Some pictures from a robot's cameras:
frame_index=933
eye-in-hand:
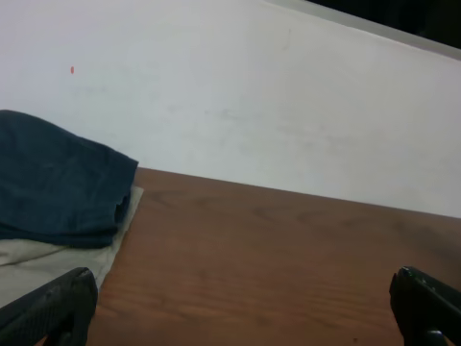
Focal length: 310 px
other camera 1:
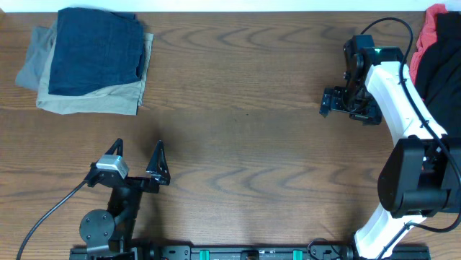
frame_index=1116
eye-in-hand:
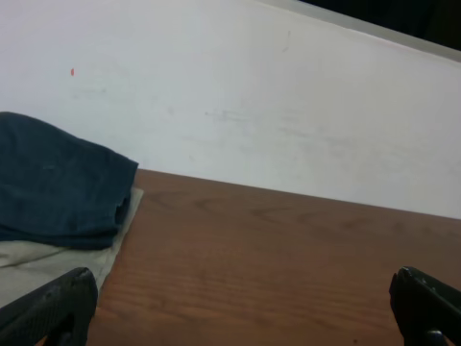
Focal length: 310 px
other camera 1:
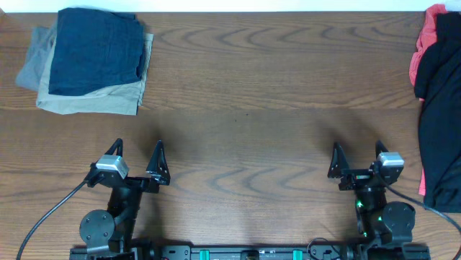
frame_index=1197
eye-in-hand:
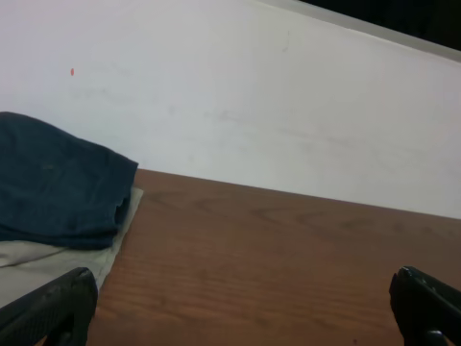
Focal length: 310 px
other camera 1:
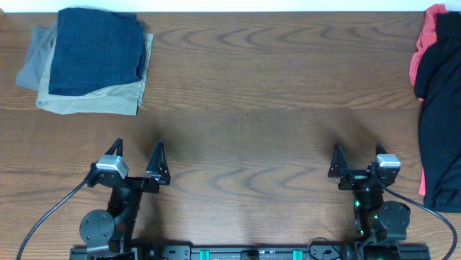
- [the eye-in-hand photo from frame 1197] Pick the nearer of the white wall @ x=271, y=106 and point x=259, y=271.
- point x=259, y=271
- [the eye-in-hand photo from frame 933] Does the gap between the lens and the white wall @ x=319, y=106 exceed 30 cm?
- yes
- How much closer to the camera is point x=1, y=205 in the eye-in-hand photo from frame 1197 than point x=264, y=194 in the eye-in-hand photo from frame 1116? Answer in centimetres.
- 26.5 cm
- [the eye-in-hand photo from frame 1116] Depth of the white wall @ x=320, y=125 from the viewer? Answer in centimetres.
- 62.3 cm
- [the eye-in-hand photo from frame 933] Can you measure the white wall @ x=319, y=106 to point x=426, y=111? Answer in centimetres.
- 22.8 cm
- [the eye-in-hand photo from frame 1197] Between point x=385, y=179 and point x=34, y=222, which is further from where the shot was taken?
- point x=385, y=179
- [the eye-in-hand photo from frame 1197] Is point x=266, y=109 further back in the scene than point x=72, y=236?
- yes
